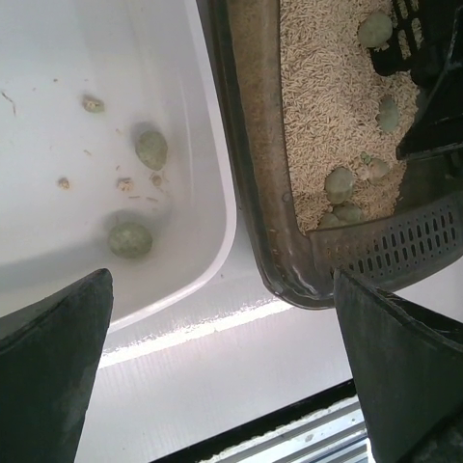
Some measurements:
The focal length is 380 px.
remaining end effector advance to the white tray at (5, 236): 4.2 inches
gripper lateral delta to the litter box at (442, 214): 8.2 inches right
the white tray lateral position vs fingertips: 6.8 inches left
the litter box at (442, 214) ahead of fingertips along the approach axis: 6.2 inches
